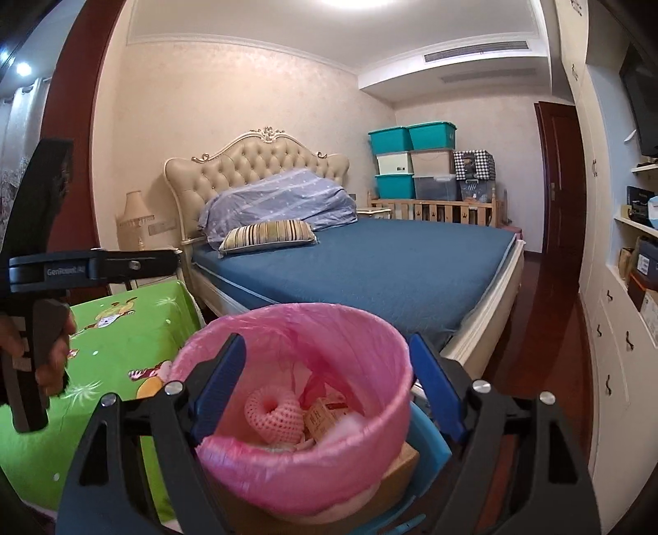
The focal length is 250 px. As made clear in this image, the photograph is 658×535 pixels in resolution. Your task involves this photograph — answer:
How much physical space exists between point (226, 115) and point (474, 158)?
2.61 metres

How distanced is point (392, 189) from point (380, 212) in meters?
0.38

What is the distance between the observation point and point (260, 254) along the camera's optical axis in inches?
51.37

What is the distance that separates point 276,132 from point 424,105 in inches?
101.27

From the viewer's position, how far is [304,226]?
4.868 ft

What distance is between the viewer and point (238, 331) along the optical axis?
0.958ft

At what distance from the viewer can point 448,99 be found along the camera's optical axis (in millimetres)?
2882

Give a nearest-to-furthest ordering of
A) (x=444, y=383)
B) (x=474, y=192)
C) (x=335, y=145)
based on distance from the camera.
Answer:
(x=444, y=383), (x=474, y=192), (x=335, y=145)

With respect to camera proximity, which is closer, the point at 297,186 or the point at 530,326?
the point at 530,326

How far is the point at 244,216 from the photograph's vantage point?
1699 mm

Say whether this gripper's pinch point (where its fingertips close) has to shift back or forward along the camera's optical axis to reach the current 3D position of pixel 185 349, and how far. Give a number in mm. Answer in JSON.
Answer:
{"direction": "forward", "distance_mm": 103}

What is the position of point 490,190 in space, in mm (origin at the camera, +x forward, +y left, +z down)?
(2291, -1784, -892)

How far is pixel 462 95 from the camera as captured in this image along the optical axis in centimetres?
268.7

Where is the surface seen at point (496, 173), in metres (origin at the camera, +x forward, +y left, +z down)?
(2.762, -2.326, -1.345)

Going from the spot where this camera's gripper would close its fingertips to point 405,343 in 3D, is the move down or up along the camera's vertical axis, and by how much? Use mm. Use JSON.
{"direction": "down", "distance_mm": 29}

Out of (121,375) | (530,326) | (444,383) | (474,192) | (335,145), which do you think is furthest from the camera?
(335,145)

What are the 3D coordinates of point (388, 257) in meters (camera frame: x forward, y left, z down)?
(1.071, -0.258, -0.061)

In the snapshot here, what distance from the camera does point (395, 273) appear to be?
34.35 inches

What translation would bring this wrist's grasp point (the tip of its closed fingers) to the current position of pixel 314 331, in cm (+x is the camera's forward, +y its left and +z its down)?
(18.9, 1.9, 4.0)

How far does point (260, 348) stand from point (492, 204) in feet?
9.08

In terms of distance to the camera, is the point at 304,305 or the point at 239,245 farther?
the point at 239,245

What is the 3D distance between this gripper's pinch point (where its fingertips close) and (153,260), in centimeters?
12.1

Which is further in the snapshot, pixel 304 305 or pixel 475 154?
pixel 475 154

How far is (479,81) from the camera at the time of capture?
2237 mm

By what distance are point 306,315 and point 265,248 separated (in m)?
1.11

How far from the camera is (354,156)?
3.12 m

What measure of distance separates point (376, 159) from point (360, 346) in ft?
11.76
